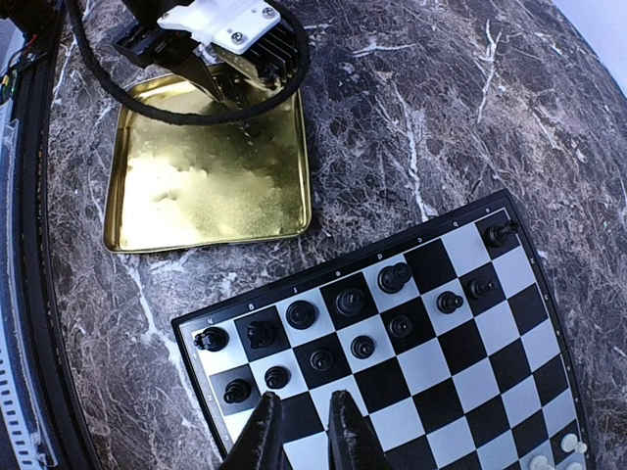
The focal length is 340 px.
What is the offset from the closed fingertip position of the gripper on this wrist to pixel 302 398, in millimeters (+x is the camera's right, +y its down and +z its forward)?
(-2, 57, 114)

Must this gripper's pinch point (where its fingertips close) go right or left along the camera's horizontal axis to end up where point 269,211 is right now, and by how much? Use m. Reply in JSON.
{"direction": "left", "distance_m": 0.027}

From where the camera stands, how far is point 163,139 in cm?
27.9

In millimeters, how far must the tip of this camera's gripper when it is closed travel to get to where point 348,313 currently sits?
124

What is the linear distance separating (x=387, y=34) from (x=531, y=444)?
39.9cm

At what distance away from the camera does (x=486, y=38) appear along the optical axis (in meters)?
0.30

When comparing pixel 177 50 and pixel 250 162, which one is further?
pixel 250 162

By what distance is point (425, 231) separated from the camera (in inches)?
9.11

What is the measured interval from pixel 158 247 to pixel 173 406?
0.13 m

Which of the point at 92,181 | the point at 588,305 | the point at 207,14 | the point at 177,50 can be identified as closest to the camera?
the point at 207,14

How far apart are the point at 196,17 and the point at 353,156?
6.29 inches

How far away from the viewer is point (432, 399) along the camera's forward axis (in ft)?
0.66

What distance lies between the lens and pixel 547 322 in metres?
0.21

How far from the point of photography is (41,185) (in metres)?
0.28

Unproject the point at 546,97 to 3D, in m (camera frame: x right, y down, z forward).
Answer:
(0.260, -0.148, 0.276)

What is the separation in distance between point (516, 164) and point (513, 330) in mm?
148

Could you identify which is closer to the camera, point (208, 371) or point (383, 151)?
point (208, 371)

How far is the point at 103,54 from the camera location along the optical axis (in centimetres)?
32.1

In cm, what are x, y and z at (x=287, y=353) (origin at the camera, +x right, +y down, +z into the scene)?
(-1.1, 7.9, 21.6)

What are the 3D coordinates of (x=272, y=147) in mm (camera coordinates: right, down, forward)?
(-26, -73, 270)

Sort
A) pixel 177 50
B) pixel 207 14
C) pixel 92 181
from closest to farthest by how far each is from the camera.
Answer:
pixel 207 14
pixel 177 50
pixel 92 181

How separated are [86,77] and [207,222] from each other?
262 mm

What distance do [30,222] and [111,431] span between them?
223mm

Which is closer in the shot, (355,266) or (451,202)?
(355,266)

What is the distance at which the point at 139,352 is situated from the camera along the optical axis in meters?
0.24

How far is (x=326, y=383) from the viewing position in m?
0.21

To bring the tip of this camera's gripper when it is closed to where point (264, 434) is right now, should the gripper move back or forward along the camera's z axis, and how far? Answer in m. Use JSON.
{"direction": "back", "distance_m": 0.024}
